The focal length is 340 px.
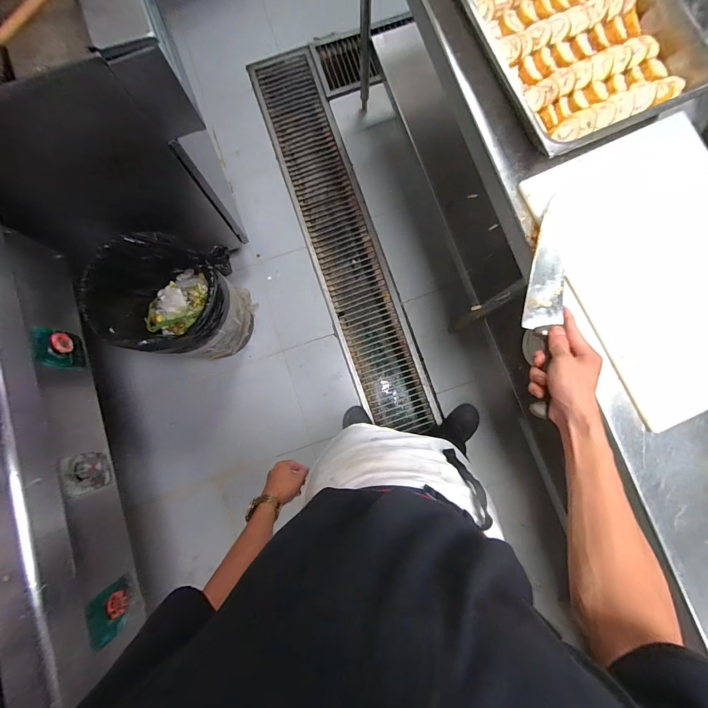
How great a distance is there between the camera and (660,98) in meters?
0.577

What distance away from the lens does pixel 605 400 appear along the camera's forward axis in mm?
565

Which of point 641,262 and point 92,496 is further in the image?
point 92,496

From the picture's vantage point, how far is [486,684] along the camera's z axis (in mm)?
167

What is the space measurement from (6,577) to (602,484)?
0.975 metres

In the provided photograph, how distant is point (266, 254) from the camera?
1547 millimetres

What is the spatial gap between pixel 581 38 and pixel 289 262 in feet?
3.850

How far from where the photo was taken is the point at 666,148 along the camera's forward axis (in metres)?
0.591

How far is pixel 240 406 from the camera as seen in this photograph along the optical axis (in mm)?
1537

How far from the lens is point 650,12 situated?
2.013 ft

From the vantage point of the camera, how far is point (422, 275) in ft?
4.893

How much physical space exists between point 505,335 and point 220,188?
4.175 feet

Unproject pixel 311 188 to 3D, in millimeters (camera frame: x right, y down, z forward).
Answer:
(-225, -864, 1771)

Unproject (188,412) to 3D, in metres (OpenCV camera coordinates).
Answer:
(-0.739, 0.261, 1.506)

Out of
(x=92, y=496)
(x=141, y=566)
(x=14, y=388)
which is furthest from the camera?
(x=141, y=566)

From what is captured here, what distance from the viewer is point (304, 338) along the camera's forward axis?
1510mm

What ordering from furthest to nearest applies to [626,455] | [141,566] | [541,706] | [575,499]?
1. [141,566]
2. [626,455]
3. [575,499]
4. [541,706]

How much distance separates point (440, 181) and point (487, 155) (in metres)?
0.589

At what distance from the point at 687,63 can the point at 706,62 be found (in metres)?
0.029

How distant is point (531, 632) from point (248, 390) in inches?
57.32

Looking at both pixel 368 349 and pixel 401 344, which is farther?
pixel 368 349

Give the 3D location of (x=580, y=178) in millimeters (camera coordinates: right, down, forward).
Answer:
(395, -306, 590)

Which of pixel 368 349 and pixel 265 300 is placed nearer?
pixel 265 300
